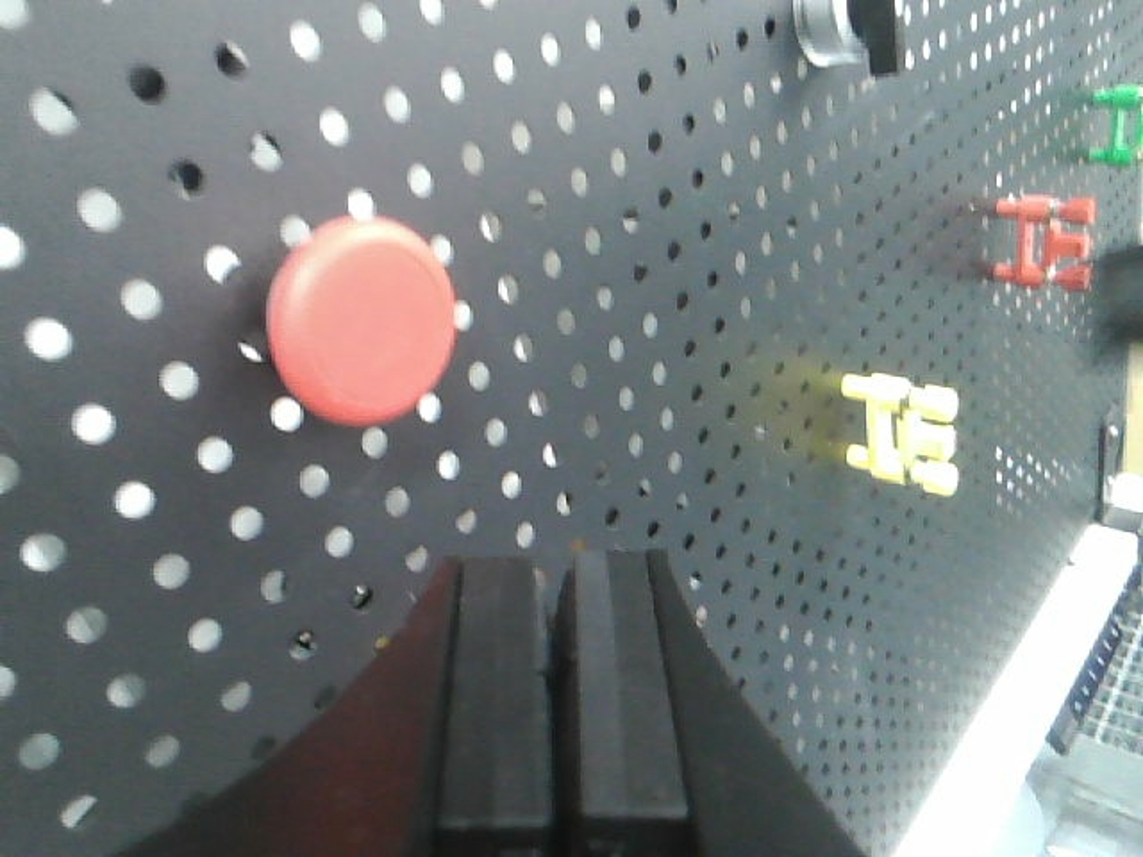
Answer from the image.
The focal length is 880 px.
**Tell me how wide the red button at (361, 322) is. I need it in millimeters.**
Approximately 40 mm.

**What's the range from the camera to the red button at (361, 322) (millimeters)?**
Approximately 170 mm.

